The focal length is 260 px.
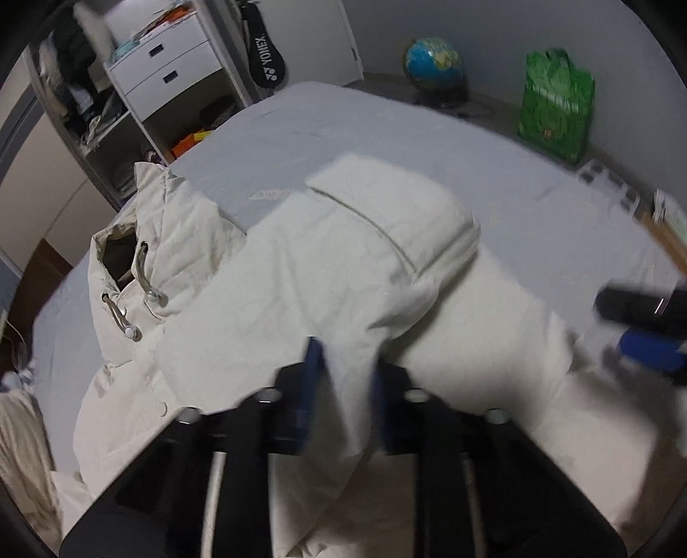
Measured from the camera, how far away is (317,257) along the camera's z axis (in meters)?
0.129

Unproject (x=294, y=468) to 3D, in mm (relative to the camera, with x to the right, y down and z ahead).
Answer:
(-20, 79, 91)

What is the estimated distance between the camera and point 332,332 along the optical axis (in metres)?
0.112

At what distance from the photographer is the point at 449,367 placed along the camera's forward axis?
4.79 inches

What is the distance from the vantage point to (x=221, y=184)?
0.425 m

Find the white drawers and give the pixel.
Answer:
(167, 73)

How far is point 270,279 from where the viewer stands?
0.438 feet

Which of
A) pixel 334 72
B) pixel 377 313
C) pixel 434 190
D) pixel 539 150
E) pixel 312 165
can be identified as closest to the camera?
pixel 377 313

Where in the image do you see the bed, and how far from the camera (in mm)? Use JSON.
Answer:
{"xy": [387, 128], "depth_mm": 371}

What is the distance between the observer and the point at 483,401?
108 millimetres

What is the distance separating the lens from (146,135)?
2.926ft

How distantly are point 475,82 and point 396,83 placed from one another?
658 mm

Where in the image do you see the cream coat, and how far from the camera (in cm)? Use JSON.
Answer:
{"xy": [326, 275], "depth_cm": 12.4}

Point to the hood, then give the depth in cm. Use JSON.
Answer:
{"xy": [149, 240], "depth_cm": 21.2}

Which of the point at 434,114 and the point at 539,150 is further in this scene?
the point at 539,150

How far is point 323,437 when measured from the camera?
98mm

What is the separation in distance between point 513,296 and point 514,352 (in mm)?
33

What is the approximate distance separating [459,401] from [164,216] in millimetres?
293

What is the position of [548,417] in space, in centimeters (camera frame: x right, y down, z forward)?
(11.4, 7.5, 9.9)

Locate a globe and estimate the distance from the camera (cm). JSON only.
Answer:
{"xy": [434, 68], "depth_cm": 83.3}

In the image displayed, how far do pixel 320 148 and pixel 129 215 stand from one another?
32.5 cm

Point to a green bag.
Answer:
(556,112)

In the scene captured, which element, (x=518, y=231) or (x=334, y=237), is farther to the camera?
(x=518, y=231)
